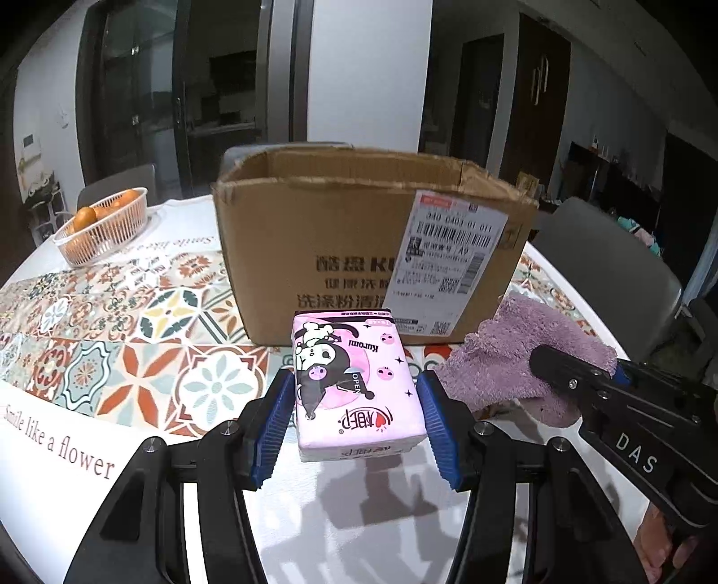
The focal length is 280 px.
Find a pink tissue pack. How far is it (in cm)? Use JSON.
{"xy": [357, 400], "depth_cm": 10.3}
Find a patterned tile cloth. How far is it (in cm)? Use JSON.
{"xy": [143, 341], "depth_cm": 23.2}
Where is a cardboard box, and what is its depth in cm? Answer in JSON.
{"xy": [313, 223], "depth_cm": 16.7}
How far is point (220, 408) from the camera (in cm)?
19.3
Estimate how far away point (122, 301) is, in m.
0.277
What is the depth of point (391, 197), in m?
0.158
